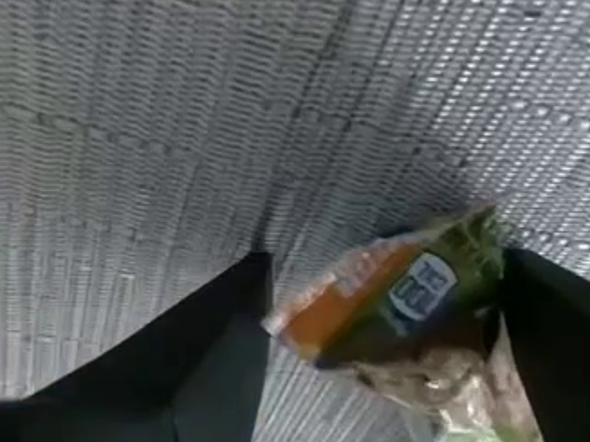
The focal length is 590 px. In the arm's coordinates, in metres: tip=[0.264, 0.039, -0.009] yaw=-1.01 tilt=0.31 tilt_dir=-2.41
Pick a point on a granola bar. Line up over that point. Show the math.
Granola bar: pixel (405, 296)
Spot straight below the gripper: (386, 273)
Error right in the image ≈ 0.001 m
Error up in the image ≈ 0.009 m (as if seen from straight overhead; perspective puts the point's pixel below the landing spot)
Image right, in the arm's axes = (cos(yaw), sin(yaw)) = (cos(-1.01), sin(-1.01)) = (0.532, -0.847)
Image up, in the arm's axes = (-sin(yaw), cos(yaw)) = (0.847, 0.532)
Move = error right · image right + error up · image up = 0.001 · (0.532, -0.847) + 0.009 · (0.847, 0.532) = (0.008, 0.004) m
Goal = tip + move = (0.264, 0.039) + (0.008, 0.004) = (0.272, 0.043) m
Length of the move = √(0.008² + 0.004²) = 0.009 m
Lined up before the move (within 0.02 m)? 0.009 < 0.02, so yes
